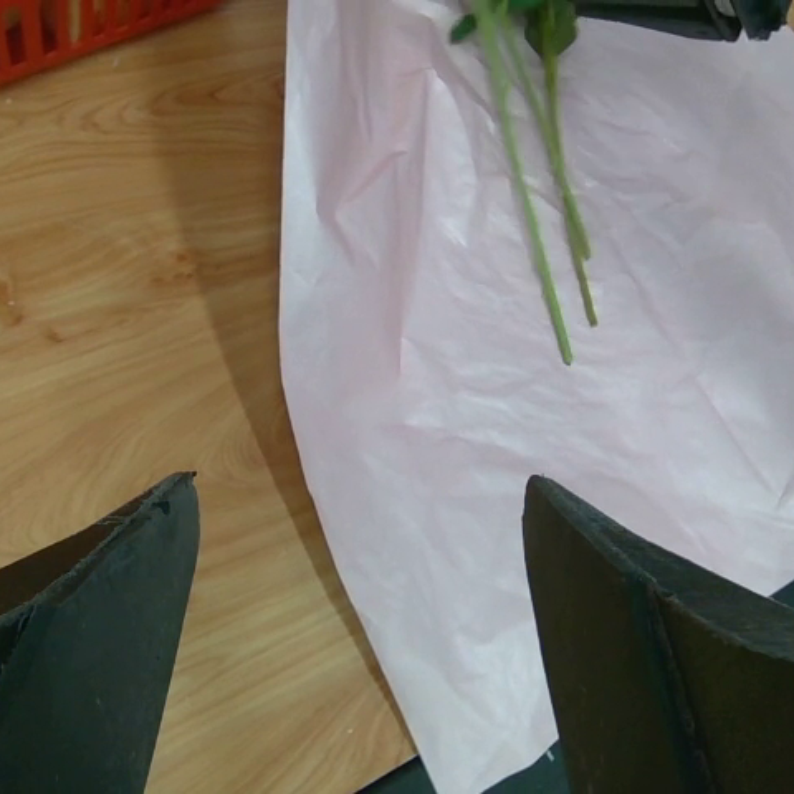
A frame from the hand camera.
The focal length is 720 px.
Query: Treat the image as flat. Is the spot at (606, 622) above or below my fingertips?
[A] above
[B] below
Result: B
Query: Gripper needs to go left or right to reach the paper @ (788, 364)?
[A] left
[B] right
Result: B
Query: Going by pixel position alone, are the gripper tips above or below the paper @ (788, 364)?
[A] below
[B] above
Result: A
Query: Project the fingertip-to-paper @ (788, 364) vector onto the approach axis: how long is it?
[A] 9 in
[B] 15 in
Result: A
